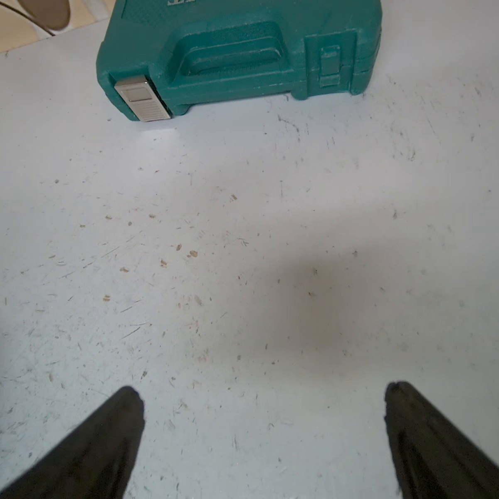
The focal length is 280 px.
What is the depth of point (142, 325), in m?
0.215
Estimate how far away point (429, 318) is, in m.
0.182
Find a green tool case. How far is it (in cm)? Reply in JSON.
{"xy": [184, 53], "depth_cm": 25.4}
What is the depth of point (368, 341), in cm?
18.4
